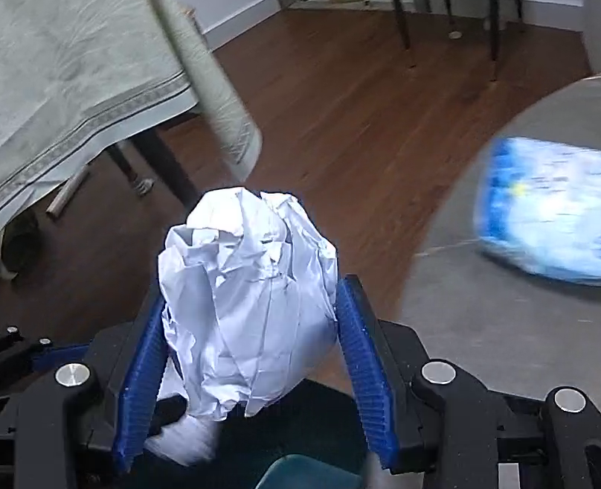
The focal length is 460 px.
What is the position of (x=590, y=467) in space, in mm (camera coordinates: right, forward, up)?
(50, 60, -40)

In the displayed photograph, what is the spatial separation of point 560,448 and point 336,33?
1.92 m

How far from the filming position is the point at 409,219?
0.95 meters

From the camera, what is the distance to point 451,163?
1033 mm

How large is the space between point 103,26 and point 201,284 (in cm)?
51.0

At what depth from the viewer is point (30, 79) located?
0.44 meters

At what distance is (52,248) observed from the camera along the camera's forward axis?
1.18 meters

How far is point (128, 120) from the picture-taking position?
0.55 metres

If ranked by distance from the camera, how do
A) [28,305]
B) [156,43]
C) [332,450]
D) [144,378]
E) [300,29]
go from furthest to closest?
[300,29] → [28,305] → [332,450] → [156,43] → [144,378]

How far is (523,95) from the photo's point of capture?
113.3 cm

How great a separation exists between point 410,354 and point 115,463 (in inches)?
2.33

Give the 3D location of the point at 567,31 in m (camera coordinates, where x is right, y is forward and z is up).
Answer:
(0.986, 1.308, 0.705)

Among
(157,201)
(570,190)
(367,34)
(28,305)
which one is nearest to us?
(570,190)

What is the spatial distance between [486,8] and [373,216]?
1.12 meters

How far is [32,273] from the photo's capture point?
1.13 meters

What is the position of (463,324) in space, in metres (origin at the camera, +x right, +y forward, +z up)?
(0.069, 0.184, -0.035)

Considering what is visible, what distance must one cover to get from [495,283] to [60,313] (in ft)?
3.44

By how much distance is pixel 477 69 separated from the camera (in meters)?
1.28

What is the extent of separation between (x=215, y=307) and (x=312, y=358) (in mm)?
28

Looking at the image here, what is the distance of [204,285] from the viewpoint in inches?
3.85

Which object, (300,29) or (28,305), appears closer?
(28,305)

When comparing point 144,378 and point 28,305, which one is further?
point 28,305

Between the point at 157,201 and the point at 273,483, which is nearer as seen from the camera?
the point at 273,483
